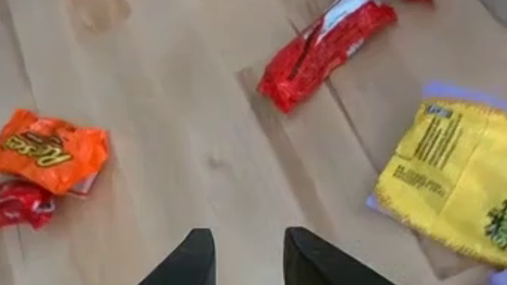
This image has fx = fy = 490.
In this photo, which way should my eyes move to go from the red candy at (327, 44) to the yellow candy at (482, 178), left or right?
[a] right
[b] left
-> [a]
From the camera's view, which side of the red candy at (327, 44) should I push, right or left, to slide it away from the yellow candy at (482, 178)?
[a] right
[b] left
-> [a]
